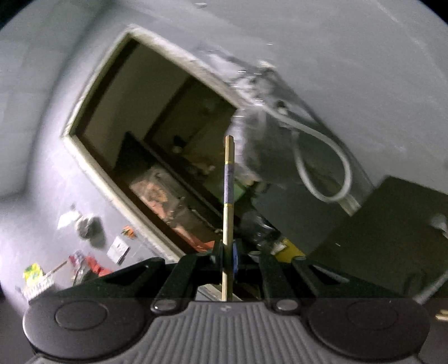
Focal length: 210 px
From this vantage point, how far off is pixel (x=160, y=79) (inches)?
It's 72.4 in away.
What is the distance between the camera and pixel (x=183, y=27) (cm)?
The depth is 61.1 cm.
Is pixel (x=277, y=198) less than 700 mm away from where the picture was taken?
No.
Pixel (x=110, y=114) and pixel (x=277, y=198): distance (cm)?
About 167.1 cm.
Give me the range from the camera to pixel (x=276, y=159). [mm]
Roughly 592 mm.
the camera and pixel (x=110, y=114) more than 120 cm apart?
Yes.
